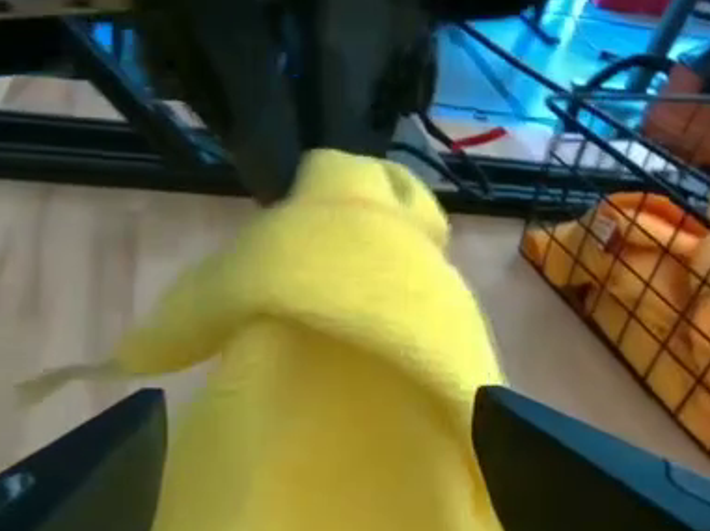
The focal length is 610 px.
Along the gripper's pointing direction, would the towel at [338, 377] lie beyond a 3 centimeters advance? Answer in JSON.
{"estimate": false}
